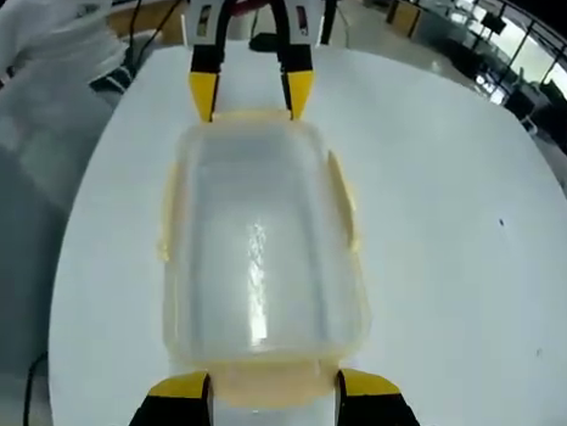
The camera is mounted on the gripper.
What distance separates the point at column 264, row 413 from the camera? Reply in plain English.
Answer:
Measured from the camera, the point at column 264, row 413 is 6.1in away.
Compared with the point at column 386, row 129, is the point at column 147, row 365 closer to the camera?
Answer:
Yes
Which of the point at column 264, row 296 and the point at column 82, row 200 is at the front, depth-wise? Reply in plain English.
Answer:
Between the point at column 264, row 296 and the point at column 82, row 200, the one that comes first in depth is the point at column 264, row 296.
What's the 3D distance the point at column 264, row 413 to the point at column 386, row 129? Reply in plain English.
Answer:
Going straight from the point at column 264, row 413 to the point at column 386, row 129 covers 15.2in.
